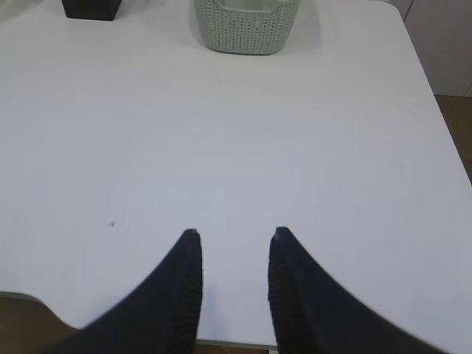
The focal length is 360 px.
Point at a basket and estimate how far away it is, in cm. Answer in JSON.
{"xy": [247, 26], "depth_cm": 49.1}
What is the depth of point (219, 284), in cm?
32.8
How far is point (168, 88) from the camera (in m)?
0.484
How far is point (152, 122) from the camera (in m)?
0.443
